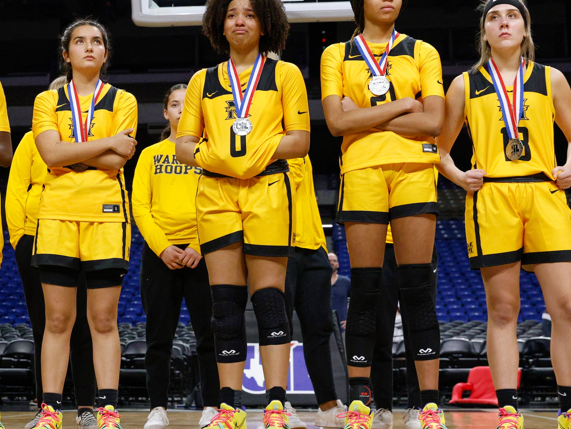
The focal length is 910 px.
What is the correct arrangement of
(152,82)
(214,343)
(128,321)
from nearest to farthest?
(214,343)
(128,321)
(152,82)

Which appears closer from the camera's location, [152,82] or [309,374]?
[309,374]

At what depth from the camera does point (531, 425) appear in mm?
5150

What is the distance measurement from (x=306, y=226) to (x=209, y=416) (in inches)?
37.8

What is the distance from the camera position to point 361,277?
380 centimetres

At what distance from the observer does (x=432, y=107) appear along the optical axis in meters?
3.87

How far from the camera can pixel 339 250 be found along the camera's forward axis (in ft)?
61.4

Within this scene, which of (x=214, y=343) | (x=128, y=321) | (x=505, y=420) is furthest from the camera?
(x=128, y=321)

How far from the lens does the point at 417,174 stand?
379cm

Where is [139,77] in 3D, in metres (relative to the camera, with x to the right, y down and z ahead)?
(-3.44, -3.25, 21.15)

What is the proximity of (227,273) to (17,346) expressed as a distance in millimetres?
6085

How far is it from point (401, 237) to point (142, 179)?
66.1 inches

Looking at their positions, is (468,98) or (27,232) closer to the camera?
(468,98)

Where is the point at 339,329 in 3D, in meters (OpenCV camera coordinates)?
(0.43, 0.92, 7.41)

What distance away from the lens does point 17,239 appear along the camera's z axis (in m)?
5.19

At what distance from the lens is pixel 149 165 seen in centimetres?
489

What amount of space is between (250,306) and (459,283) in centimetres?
720

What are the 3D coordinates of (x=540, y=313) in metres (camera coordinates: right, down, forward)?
(3.88, 1.50, 14.41)

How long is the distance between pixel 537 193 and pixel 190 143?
1.44m

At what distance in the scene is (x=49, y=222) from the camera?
3931 millimetres

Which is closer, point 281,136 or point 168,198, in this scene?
point 281,136

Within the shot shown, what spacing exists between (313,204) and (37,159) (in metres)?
1.61

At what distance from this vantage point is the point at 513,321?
376 centimetres
